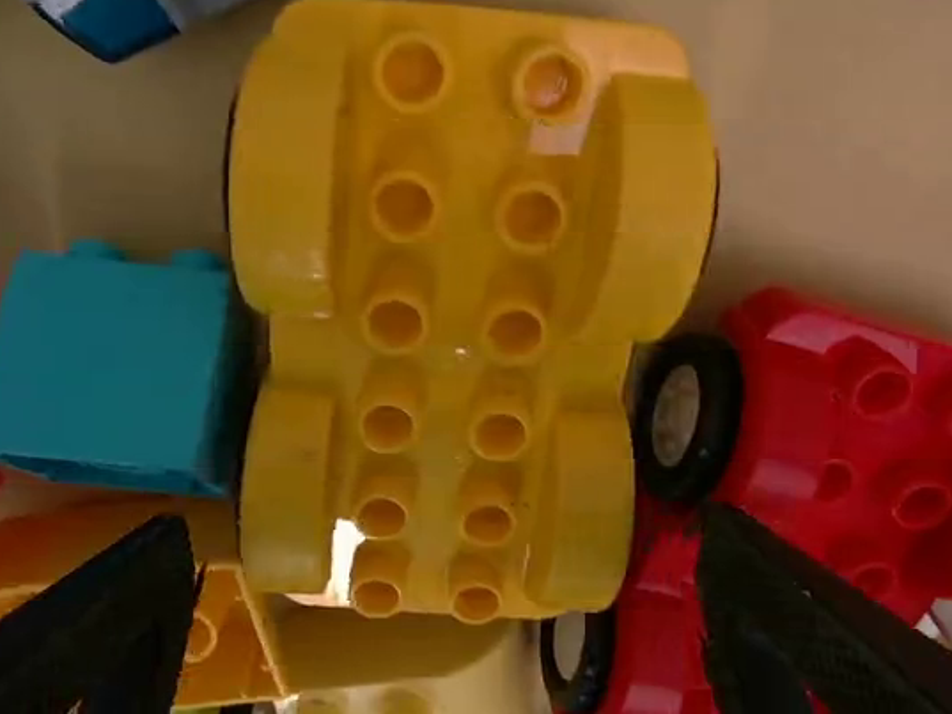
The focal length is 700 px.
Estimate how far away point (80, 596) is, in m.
0.069
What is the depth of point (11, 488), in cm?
12.5
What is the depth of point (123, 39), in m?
0.091
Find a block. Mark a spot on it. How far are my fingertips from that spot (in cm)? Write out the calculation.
Where the fingertips would meet: pixel (445, 546), depth ≈ 9.5 cm
Block: pixel (117, 376), depth ≈ 9.5 cm
Forward = object depth − fingertip depth = 9.5 − 9.5 = 0.0 cm
Right of the fingertips ≈ -4.5 cm
Down from the fingertips ≈ -2.3 cm
Distance = √(forward² + right² + down²) = √(0.0² + (-4.5)² + (-2.3)²) = 5.1 cm
